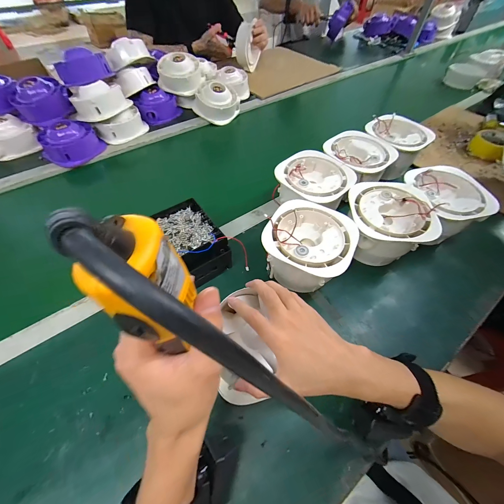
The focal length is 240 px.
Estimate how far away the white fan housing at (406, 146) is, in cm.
58.6
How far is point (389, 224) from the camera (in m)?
0.40
